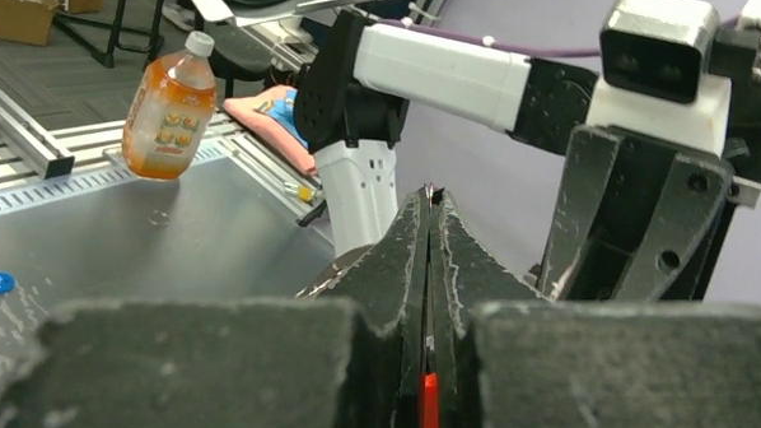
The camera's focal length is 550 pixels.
(1) For grasp planning: is the width of the bottle located at (171,112) less than 0.17 metres? Yes or no?
Solution: Yes.
(2) In the wrist camera's frame, what's the left/right, up/down and forward/back translation from the bottle located at (171,112) to the grey metal plate located at (197,238)?
Solution: Right 0.029 metres, down 0.155 metres and forward 0.008 metres.
